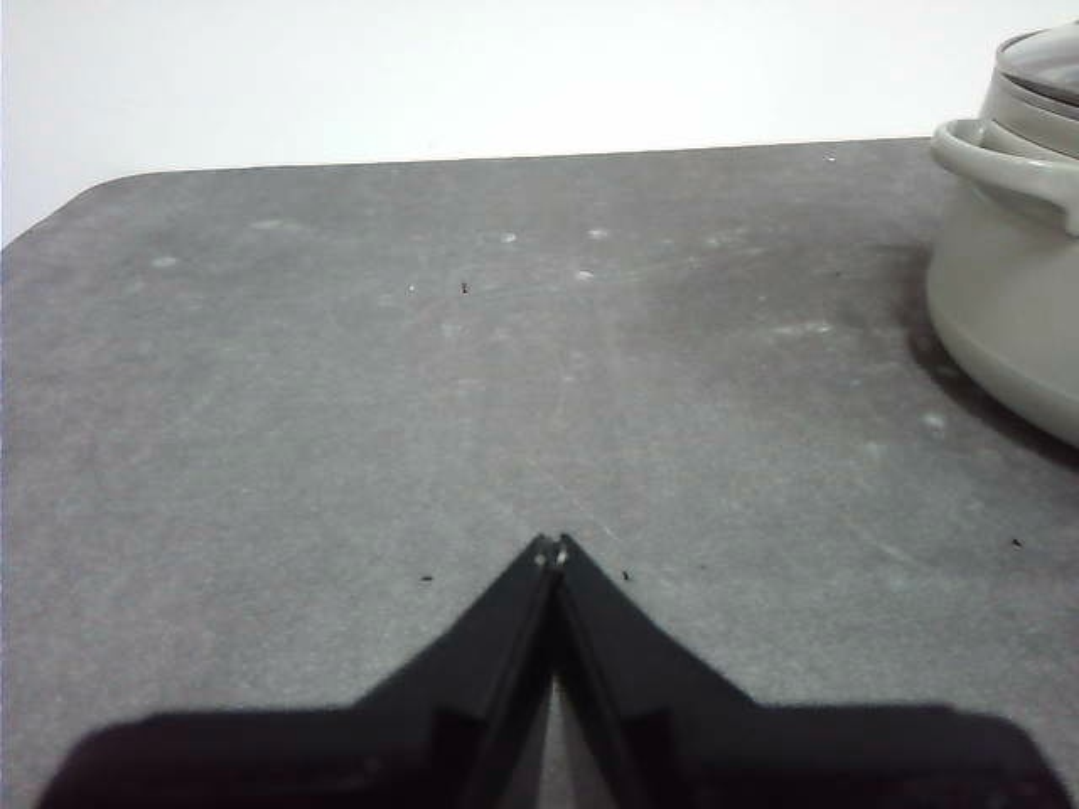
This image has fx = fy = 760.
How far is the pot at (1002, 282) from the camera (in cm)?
33.4
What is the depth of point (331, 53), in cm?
65.9
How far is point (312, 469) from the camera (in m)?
0.337
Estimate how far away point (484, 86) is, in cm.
68.4
